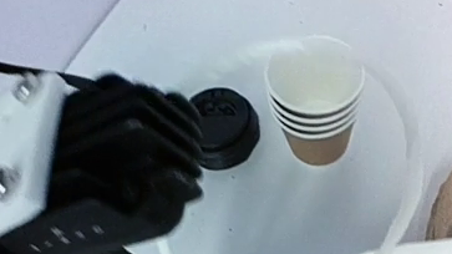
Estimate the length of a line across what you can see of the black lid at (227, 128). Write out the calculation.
Physical span ≈ 9.1 cm
Edge pixels: (221, 88), (233, 165)
Span in pixels = √((233 − 221)² + (165 − 88)²) = 78 px
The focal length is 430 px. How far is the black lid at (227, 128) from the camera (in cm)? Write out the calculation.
Depth = focal length × physical span ÷ span in pixels = 430 × 9.1 ÷ 78 = 50.2 cm
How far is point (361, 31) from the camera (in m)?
0.521
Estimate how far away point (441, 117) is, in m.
0.442
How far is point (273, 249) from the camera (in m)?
0.435
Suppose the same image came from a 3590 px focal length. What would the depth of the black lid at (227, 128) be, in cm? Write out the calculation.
Depth = focal length × physical span ÷ span in pixels = 3590 × 9.1 ÷ 78 = 418.8 cm
